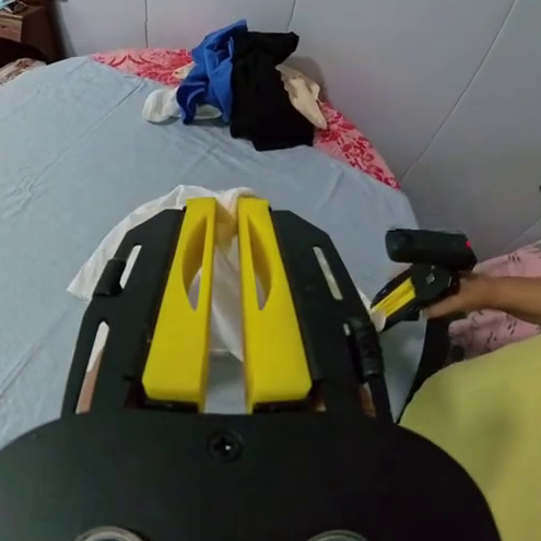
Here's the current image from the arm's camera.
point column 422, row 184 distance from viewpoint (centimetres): 123.1
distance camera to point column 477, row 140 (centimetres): 96.2
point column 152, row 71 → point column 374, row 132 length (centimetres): 89.8
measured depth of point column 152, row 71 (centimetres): 89.3
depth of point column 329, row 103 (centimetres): 107.6
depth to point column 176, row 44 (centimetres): 104.3
